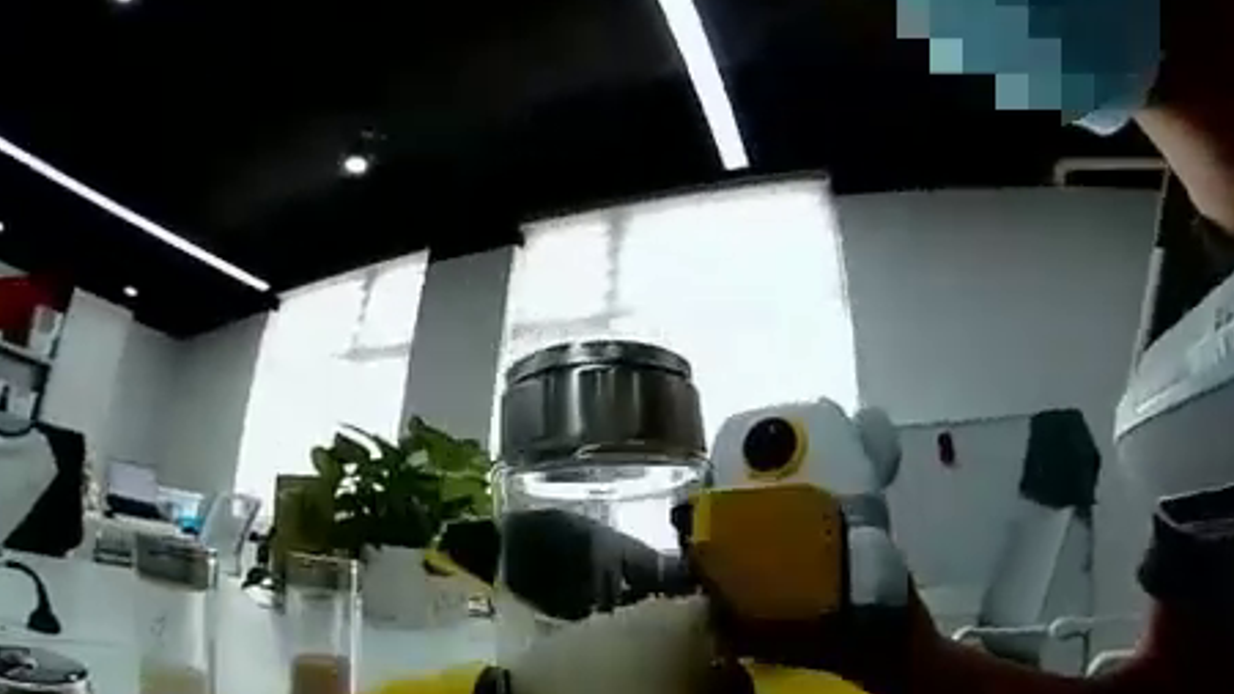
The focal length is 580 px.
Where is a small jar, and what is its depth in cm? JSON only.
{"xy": [604, 624], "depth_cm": 9.4}
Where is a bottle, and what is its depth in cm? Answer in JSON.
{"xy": [176, 569], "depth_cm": 24.4}
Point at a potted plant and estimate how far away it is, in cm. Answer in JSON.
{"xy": [377, 497], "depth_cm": 95.4}
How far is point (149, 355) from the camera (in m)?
3.959
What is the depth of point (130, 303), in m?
3.745
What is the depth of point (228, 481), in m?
3.598
